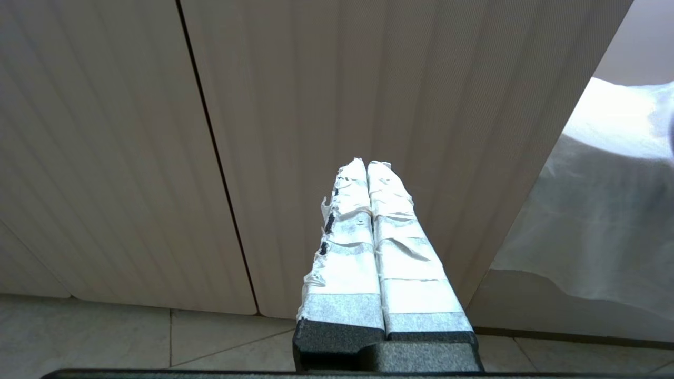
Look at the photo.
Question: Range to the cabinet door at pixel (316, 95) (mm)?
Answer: 370

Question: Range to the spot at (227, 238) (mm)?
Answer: 541

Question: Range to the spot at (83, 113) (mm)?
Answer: 402

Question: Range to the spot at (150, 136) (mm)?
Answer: 418

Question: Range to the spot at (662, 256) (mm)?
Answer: 492

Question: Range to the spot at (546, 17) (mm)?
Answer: 306

